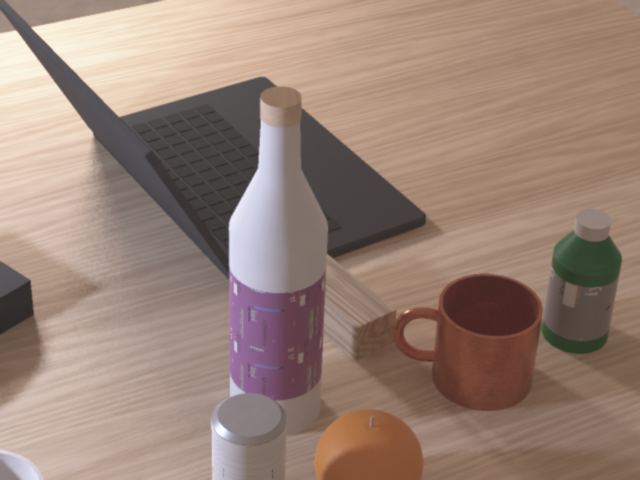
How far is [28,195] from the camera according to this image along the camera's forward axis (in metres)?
1.523

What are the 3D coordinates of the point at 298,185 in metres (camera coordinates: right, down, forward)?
(-0.016, -0.041, 1.139)

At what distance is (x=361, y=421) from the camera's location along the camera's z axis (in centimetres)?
116.0

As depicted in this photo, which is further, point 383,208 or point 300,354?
point 383,208

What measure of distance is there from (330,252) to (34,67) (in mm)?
483

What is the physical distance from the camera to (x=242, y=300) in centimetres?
118.4

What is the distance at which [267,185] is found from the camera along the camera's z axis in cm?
113.5

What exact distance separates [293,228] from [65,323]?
31.4 cm

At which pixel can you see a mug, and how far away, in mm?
(474,356), 1255 mm

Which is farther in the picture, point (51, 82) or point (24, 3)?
point (24, 3)

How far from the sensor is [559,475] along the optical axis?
1228mm

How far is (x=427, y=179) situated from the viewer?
156.9cm

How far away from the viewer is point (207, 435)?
1253mm

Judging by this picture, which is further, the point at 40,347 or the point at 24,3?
the point at 24,3

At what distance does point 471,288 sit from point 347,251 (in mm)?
180

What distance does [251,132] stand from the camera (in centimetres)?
160.8

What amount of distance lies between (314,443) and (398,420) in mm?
105

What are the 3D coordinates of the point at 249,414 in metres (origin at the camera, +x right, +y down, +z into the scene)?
(-0.050, 0.123, 1.079)
